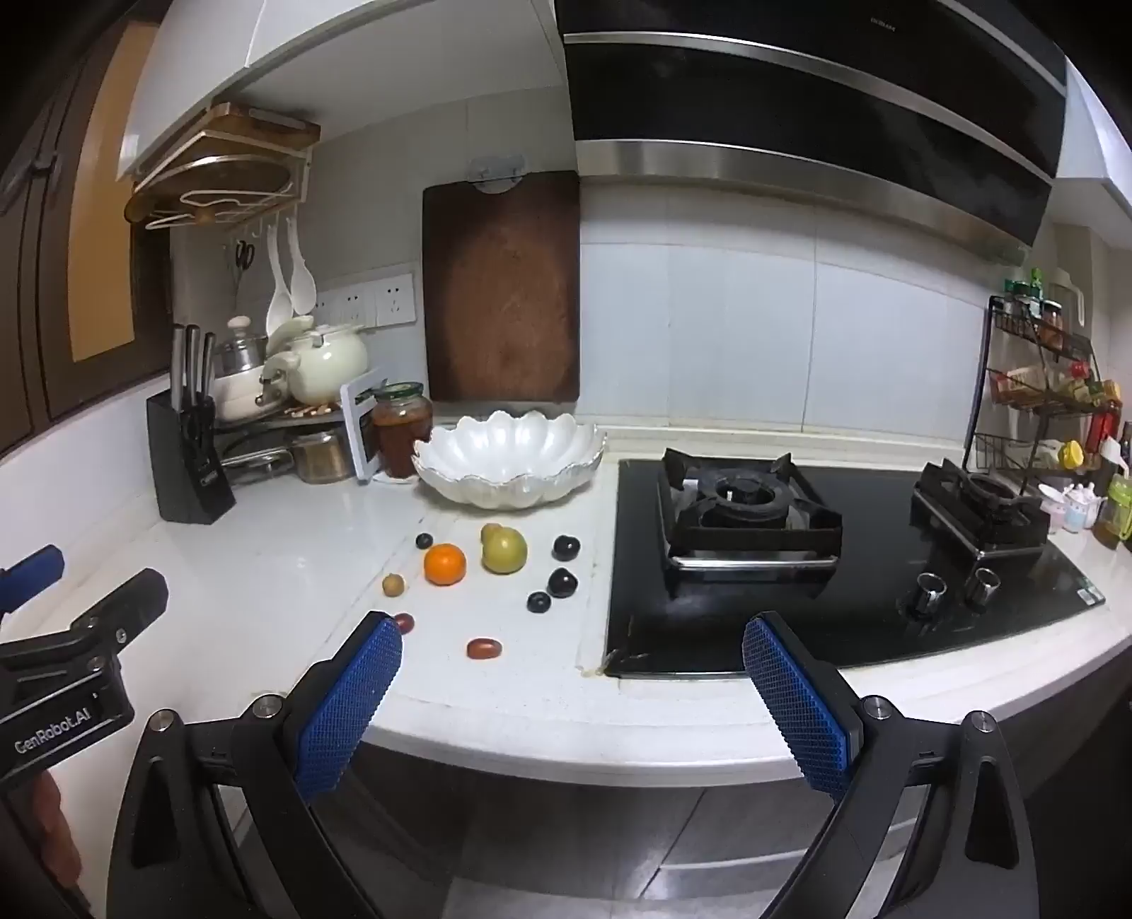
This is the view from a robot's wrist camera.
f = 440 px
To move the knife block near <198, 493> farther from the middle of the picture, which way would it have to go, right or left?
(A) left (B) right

A

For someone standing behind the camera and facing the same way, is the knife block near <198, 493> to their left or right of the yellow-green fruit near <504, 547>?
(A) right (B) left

B

